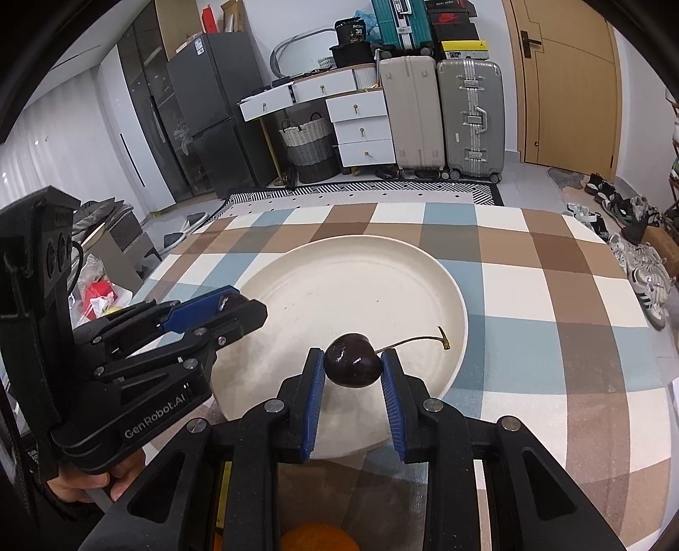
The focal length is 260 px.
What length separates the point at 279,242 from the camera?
36.7cm

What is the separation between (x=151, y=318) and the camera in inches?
5.03

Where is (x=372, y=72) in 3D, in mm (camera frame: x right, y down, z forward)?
(133, -1405, 1207)

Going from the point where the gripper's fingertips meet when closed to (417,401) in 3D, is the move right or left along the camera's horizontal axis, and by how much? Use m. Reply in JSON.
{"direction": "right", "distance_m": 0.021}

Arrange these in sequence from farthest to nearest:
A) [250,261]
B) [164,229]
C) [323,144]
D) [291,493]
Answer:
1. [164,229]
2. [323,144]
3. [250,261]
4. [291,493]

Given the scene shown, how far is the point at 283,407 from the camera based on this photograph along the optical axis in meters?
0.076

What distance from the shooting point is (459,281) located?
0.245 meters

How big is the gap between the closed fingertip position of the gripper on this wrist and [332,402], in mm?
70

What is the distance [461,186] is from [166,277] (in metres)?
1.736

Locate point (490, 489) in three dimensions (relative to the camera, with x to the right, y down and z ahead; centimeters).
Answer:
(4.1, 5.7, 5.2)

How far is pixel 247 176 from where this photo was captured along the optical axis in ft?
6.609

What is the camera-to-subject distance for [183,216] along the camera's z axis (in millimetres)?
2347

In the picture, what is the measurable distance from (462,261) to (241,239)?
34.4cm

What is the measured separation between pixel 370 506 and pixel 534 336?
186 millimetres

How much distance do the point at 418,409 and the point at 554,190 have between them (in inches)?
83.12

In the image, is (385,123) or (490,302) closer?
(490,302)

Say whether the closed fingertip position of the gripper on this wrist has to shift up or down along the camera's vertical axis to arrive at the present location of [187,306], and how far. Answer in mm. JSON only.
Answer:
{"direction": "up", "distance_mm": 28}

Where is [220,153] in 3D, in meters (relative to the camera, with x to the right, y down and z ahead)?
(-1.175, -1.259, 1.876)

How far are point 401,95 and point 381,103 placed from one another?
0.479ft

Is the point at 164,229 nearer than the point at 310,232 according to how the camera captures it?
No

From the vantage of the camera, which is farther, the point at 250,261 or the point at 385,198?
the point at 385,198

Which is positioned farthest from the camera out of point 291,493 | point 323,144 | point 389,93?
point 323,144

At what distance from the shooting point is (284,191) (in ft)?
6.411

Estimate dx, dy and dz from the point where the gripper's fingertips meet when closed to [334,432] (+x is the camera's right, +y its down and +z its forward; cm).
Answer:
(-1.3, 6.0, 3.4)

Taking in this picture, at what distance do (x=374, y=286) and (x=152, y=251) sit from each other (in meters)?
2.094

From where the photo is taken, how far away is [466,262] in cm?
26.2

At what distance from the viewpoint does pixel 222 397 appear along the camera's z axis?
176 millimetres
